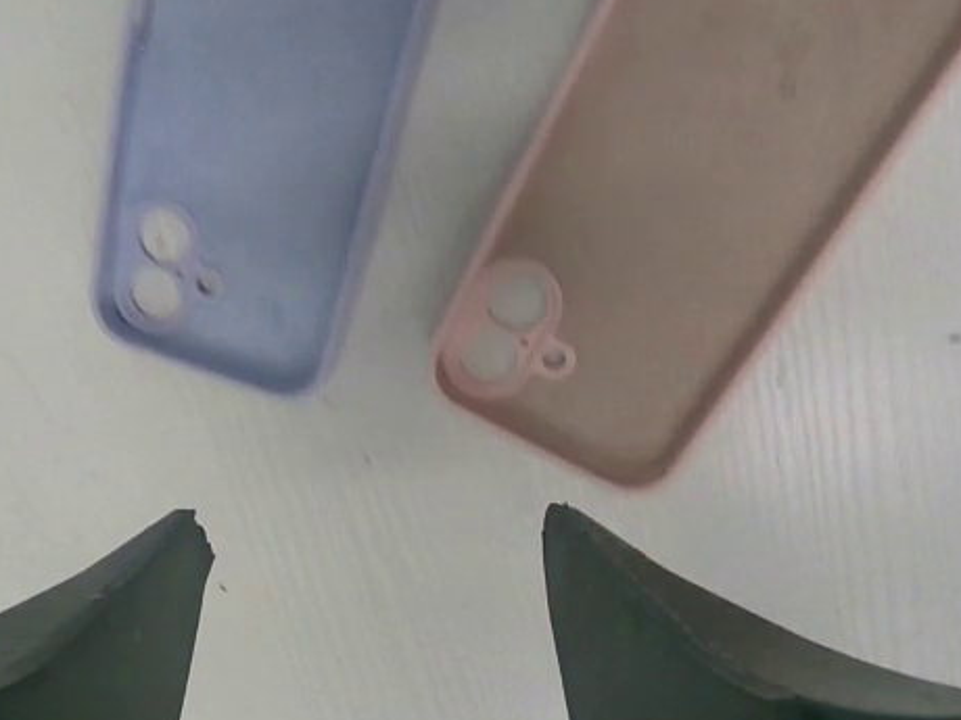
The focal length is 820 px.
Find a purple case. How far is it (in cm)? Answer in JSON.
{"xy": [276, 126], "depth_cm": 21.9}
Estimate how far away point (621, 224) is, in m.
0.205
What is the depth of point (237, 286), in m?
0.238
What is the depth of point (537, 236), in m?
0.211
